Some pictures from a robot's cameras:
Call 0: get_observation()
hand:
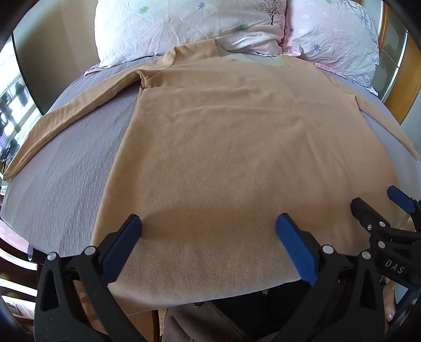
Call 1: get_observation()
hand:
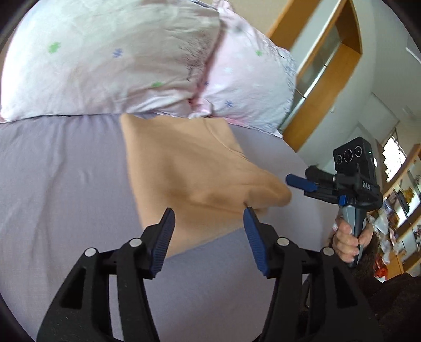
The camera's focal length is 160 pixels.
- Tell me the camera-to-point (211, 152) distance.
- 0.261 metres
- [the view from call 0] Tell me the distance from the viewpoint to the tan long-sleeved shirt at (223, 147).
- 0.146 metres
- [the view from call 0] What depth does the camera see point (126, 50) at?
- 0.282 metres
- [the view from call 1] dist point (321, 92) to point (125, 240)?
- 1.994 metres
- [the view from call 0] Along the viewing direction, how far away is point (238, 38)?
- 0.294 metres
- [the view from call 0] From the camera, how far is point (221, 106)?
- 0.180 metres
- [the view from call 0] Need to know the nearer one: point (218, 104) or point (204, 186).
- point (204, 186)
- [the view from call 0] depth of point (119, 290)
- 0.078 metres
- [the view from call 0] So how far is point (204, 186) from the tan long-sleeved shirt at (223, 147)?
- 0.043 metres
